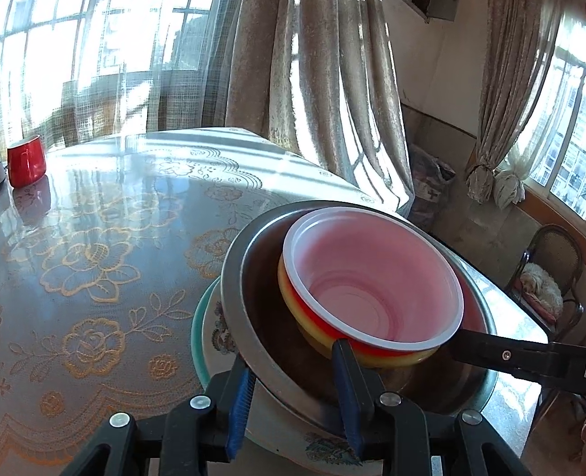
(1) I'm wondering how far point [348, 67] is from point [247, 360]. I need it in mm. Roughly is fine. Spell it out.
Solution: one thousand one hundred eighty-two millimetres
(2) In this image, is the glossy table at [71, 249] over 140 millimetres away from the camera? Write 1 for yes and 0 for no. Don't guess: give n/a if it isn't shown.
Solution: 1
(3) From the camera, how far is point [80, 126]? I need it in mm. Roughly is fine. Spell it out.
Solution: seven hundred eighteen millimetres
